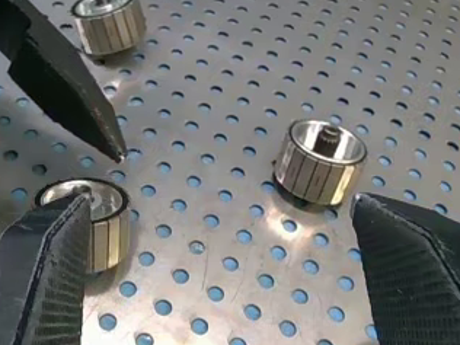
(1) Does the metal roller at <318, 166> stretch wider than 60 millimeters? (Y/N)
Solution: N
